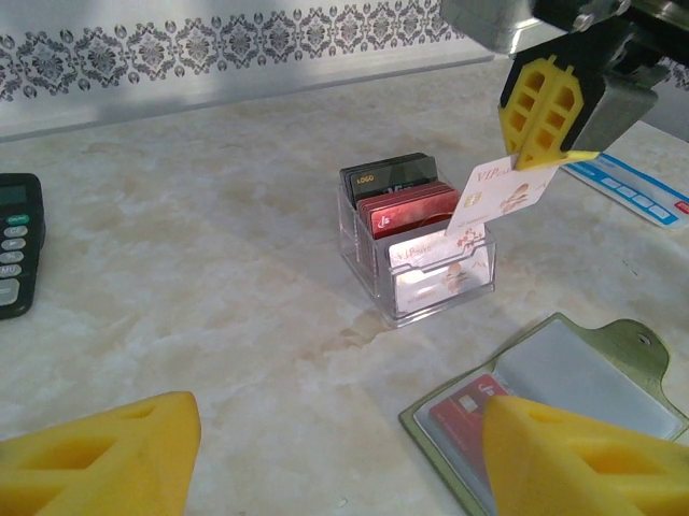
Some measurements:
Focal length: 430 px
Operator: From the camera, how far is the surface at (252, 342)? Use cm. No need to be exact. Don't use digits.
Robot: thirty-two centimetres
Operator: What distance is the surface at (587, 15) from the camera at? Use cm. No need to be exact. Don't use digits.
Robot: fourteen centimetres
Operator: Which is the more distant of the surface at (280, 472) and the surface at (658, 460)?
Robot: the surface at (280, 472)
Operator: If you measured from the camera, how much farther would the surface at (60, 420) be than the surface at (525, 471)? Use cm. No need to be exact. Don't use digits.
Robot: nineteen centimetres
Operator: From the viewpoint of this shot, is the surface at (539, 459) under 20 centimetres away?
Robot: yes
